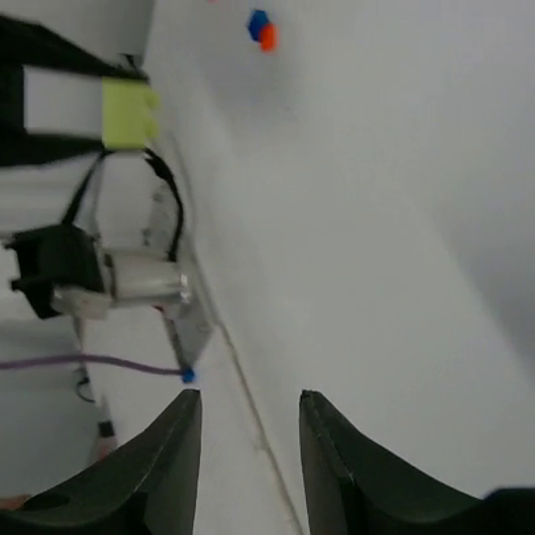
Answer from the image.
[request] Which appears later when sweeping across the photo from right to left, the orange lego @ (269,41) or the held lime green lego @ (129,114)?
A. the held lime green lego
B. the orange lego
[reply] A.
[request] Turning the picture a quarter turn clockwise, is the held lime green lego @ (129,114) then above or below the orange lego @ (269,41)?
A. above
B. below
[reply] A.
